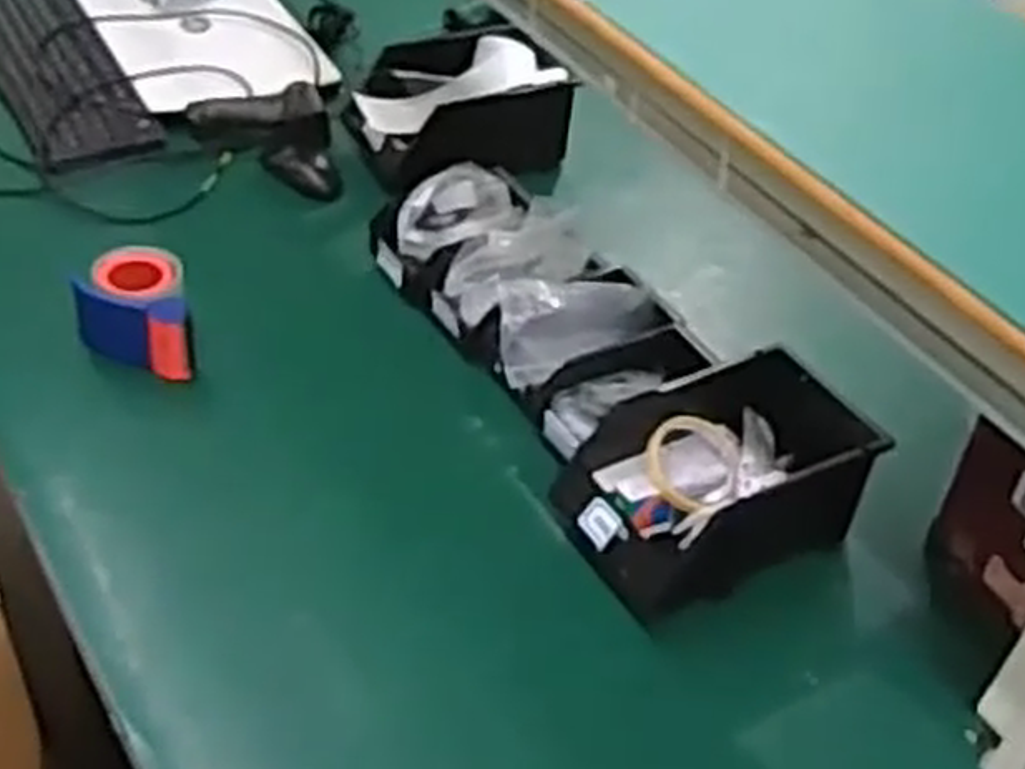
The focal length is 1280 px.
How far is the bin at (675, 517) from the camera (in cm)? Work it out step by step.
Opposite edges: (573, 546), (868, 422)
Actual size: about 29.0 cm
Size in pixels = sqrt((868 - 573)^2 + (546 - 422)^2) = 320 px
Distance from the camera = focal length * actual size / size in pixels = 1280 * 29.0 / 320 = 116.0 cm
